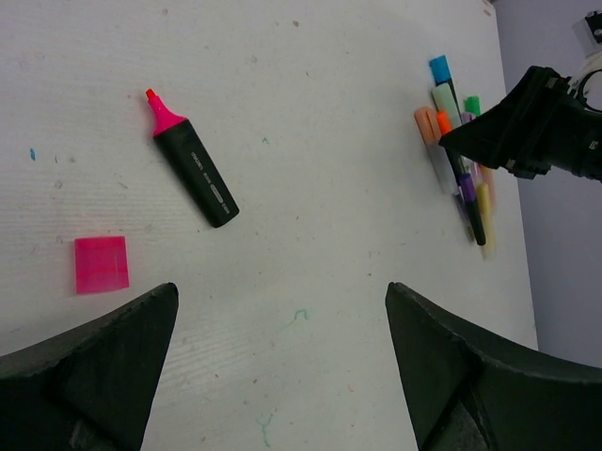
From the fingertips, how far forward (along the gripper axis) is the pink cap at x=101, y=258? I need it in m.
~0.042 m.
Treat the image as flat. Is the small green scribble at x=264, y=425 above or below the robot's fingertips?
Below.
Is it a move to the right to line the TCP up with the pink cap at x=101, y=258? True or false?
False.
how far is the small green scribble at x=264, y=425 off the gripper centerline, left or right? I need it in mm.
24 mm left.
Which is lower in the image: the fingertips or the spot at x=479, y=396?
The spot at x=479, y=396.
